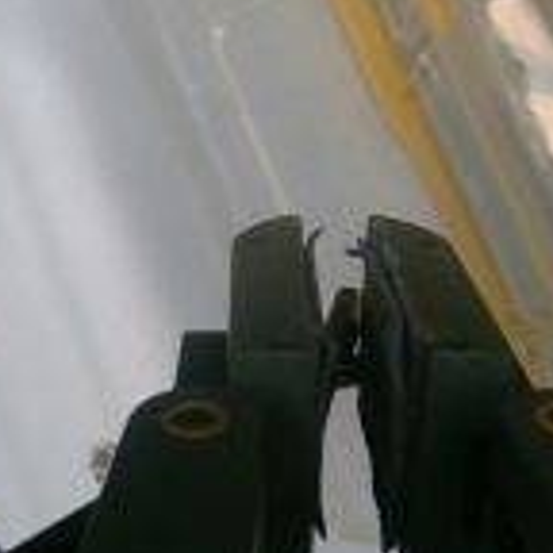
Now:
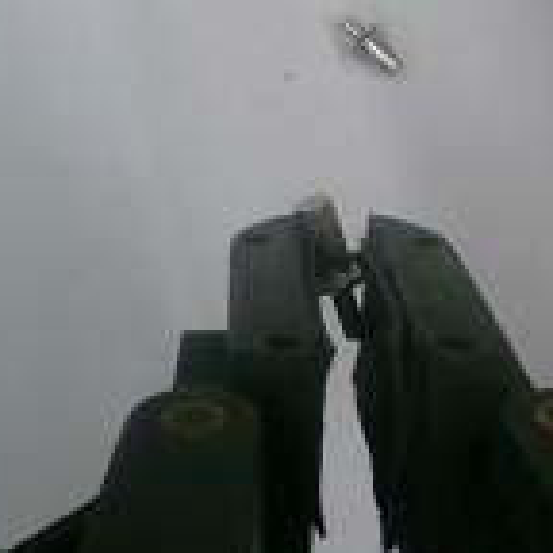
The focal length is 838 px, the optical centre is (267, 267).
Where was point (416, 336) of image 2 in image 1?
on the gripper
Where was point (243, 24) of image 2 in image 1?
[59, 441]
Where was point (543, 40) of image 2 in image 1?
hidden
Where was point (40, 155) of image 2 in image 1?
out of view
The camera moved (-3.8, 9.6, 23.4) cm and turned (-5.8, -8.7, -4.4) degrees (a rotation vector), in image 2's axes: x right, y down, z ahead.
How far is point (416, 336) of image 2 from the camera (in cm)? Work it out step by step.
Same point in image 1: it moves with the camera, so can't triangulate
Depth ≈ 8.5 cm
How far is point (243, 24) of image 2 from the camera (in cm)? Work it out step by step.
Same point in image 1: (59, 441)
Lens distortion: small
With the camera's turn undone = (59, 441) rotated by (5.8, 8.7, 4.4) degrees = (183, 340)
Parallax in y = 340 - 24 = 316 px
Pixels from centre = 340 - 267 = 73 px
Depth = (focal length × move down - pixels from centre × move ahead) / parallax = (838 × 9.6 - 73 × 23.4) / 316 = (8044.8 - 1708.2) / 316 = 6336.6 / 316 = 20.1 cm
